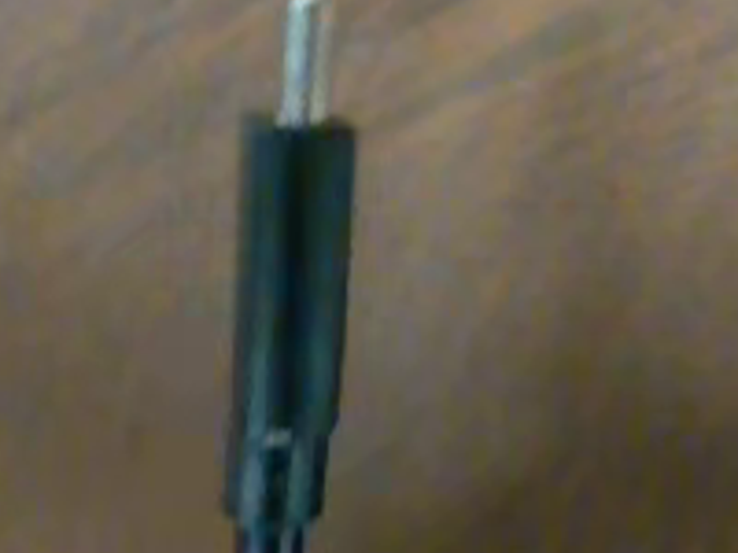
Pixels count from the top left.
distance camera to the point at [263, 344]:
7.6cm
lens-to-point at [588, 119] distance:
8.8cm
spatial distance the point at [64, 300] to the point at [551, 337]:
5.0cm
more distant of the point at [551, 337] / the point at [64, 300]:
The point at [64, 300]
